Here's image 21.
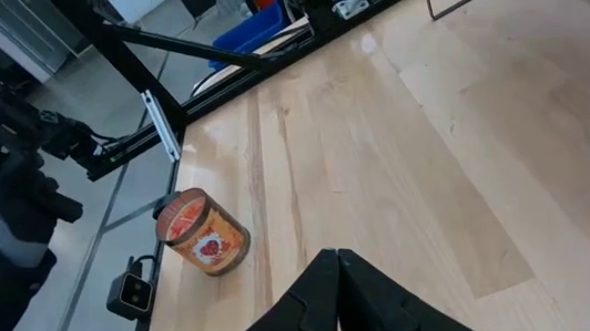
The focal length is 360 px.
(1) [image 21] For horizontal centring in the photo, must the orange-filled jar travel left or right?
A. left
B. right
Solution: B
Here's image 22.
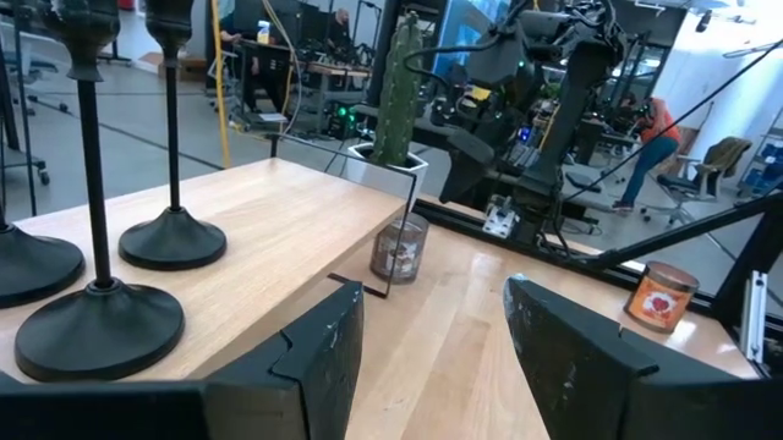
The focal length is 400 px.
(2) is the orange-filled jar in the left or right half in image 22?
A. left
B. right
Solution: B
